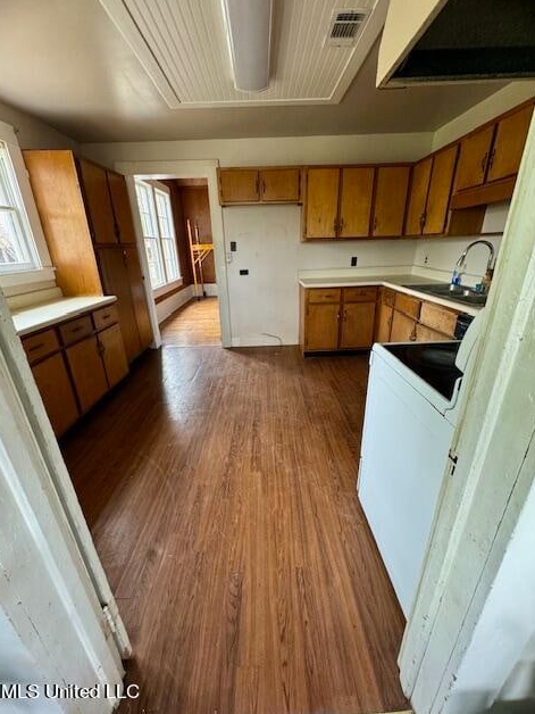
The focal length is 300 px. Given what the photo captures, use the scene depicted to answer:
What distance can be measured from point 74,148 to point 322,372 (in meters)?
3.82

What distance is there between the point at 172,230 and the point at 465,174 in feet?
19.1

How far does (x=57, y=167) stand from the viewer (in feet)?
8.63

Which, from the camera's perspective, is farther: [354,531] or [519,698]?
[354,531]

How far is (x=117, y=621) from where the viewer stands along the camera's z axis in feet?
3.13

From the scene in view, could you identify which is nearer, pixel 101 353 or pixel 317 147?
pixel 101 353

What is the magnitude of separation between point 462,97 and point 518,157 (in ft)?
3.43

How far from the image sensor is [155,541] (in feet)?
4.83

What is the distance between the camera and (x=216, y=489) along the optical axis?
1.78 meters

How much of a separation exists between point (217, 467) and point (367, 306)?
2.58m

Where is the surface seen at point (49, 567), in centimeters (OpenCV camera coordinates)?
(-49, 48, 66)

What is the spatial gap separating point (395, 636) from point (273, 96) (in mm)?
3428

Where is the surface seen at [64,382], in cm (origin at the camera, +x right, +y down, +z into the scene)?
(-152, 19, 222)

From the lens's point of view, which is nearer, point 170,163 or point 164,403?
point 164,403

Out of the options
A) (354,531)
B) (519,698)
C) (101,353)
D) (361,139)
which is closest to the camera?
(519,698)

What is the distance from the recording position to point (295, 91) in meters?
2.35

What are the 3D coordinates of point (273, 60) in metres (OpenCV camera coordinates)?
(0.04, -1.92, 1.94)

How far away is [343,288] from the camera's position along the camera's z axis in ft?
11.4

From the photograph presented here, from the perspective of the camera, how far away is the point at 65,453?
2153 mm

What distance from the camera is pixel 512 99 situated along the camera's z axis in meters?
2.37

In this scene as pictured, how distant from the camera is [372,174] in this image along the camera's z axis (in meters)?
3.34

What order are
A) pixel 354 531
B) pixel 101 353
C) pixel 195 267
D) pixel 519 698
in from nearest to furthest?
pixel 519 698
pixel 354 531
pixel 101 353
pixel 195 267

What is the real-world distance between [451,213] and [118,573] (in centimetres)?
364
